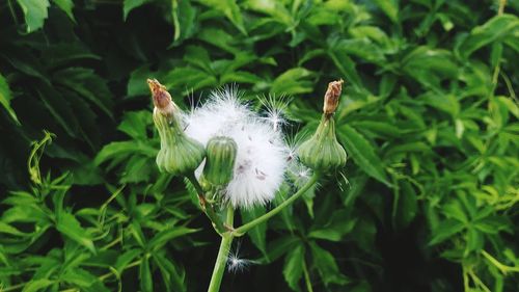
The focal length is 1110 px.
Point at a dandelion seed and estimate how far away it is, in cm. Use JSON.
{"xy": [249, 143], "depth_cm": 25.0}
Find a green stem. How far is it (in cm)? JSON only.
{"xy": [277, 208], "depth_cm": 23.3}
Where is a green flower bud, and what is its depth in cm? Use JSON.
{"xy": [173, 135], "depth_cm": 22.9}
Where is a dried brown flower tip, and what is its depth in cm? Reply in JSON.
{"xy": [332, 97], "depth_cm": 23.0}
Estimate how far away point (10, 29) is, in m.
0.343
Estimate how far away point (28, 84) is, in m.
0.347
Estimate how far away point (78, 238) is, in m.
0.310
